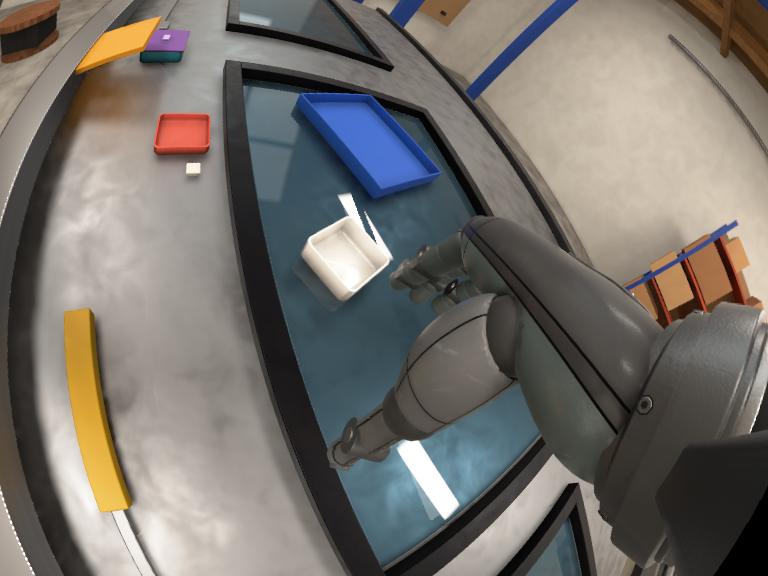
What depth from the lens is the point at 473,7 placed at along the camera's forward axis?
3.831 m

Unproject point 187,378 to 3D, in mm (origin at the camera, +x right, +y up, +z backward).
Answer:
(-202, -93, -258)

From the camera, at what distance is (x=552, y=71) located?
4.060 metres

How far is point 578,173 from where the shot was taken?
13.853 feet

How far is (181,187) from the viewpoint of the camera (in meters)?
0.336

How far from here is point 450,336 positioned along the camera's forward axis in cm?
9.0

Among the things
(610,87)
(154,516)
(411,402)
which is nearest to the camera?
(411,402)

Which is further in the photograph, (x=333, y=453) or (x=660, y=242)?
(x=660, y=242)

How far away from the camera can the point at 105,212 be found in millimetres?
260

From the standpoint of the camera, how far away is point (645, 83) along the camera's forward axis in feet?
9.198

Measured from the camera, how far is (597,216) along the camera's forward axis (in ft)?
13.441

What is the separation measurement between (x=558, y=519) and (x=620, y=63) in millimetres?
6204

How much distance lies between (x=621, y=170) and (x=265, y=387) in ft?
18.152

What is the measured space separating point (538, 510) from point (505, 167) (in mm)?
1099

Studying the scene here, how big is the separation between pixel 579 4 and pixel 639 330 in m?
7.207

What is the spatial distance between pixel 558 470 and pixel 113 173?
0.947m

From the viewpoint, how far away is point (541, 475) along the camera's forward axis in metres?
0.459

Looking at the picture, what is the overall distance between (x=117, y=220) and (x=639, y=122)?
19.229ft

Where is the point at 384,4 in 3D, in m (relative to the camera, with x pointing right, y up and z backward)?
(0.008, 4.750, -3.526)

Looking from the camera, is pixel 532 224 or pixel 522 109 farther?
pixel 522 109

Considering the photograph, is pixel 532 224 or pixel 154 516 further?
pixel 532 224

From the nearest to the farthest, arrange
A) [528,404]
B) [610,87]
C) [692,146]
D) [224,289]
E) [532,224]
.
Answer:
1. [528,404]
2. [224,289]
3. [532,224]
4. [692,146]
5. [610,87]

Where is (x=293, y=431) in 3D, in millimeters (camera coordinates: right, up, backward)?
(-90, -142, -270)
